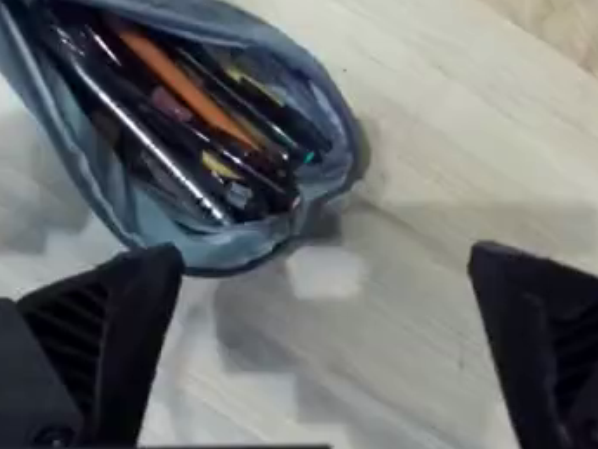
Report the point-to-point distance between pixel (x=143, y=139) and pixel (x=364, y=442). I need it in mm. Tell me briefly.

Looks like 214 millimeters.

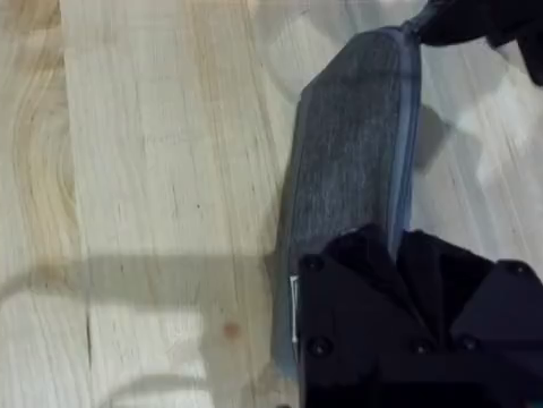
Report the point-to-point distance between pixel (x=525, y=108) and pixel (x=31, y=355). I need it in mm. Tell me briefly.

Looks like 413 millimeters.

